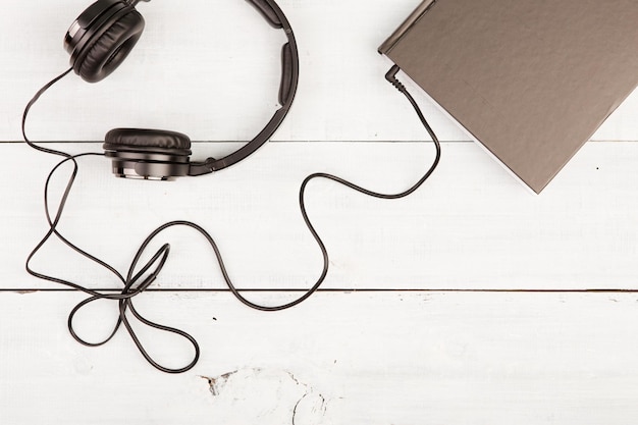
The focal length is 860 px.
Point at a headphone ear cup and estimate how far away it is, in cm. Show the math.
Pixel: (148, 153)
Edge pixels: (104, 149), (188, 157)
Size in pixels = sqrt((188 - 104)**2 + (157 - 149)**2) = 84 px
Real size ~ 7.1 cm
Distance from the camera = focal length * real size / size in pixels = 860 * 7.1 / 84 = 72.7 cm
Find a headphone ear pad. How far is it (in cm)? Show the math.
Pixel: (110, 48)
Edge pixels: (82, 77), (141, 15)
Size in pixels = sqrt((141 - 82)**2 + (77 - 15)**2) = 86 px
Real size ~ 7.3 cm
Distance from the camera = focal length * real size / size in pixels = 860 * 7.3 / 86 = 73.0 cm
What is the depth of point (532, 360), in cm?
81.2
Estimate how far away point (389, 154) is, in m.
0.805
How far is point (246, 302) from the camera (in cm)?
79.3
